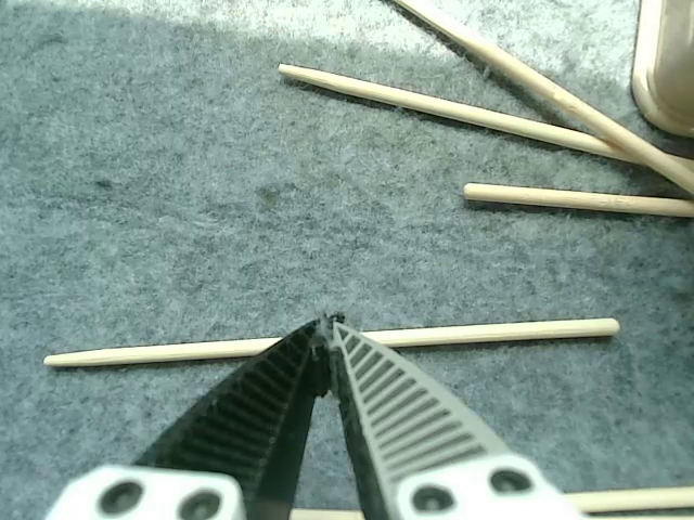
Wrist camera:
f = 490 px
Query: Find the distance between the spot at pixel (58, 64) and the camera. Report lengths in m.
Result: 0.193 m
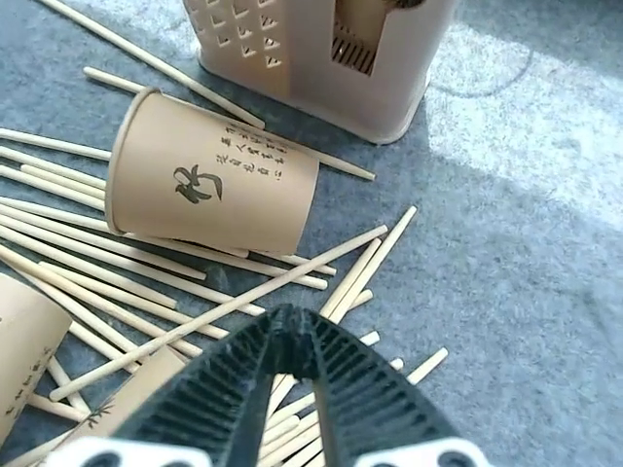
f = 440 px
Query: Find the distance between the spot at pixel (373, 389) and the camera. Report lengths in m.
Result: 0.092 m
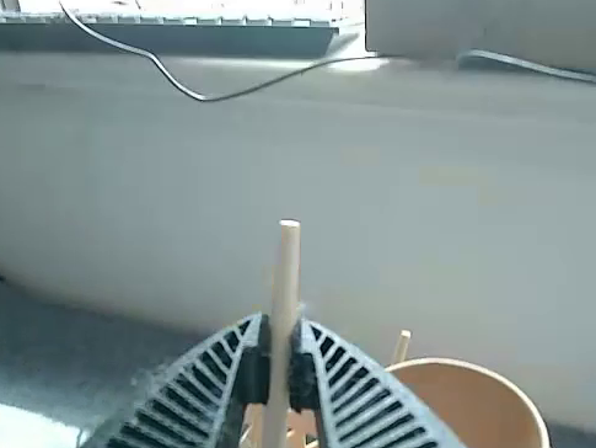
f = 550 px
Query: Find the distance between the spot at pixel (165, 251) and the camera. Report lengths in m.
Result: 0.549 m
